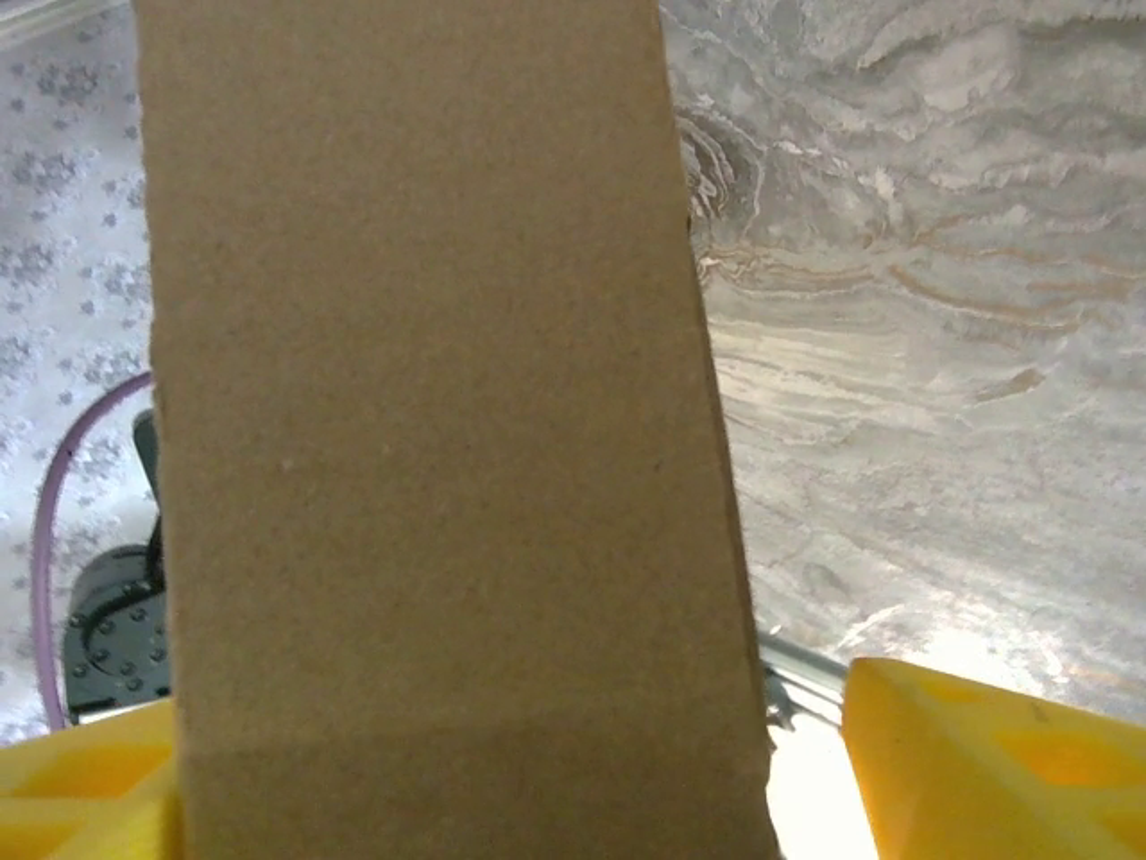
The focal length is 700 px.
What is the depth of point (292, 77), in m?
0.064
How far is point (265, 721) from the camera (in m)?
0.060
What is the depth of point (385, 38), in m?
0.065
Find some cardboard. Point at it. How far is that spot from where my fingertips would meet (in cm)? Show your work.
Where the fingertips would meet: at (583, 695), depth: about 9.3 cm
Cardboard: at (462, 622), depth: about 6.2 cm
Ahead = object depth - fingertip depth = 6.2 - 9.3 = -3.1 cm
Right of the fingertips: about -1.1 cm
Down from the fingertips: about -1.8 cm
Straight-line distance = sqrt(ahead^2 + right^2 + down^2) = sqrt((-3.1)^2 + (-1.1)^2 + (-1.8)^2) = 3.7 cm
